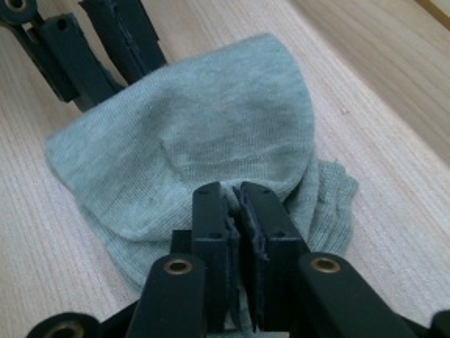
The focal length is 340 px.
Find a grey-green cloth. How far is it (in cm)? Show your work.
Location: (210, 122)
Edge pixels: (100, 238), (313, 128)
Size in the image = sqrt((313 - 100)**2 + (238 - 128)**2) = 240 px
Real size ~ 6.5 cm
Distance from the camera = focal length * real size / size in the image = 340 * 6.5 / 240 = 9.2 cm
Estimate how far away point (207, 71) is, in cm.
8.1
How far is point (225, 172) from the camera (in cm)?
8.9
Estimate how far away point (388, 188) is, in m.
0.121
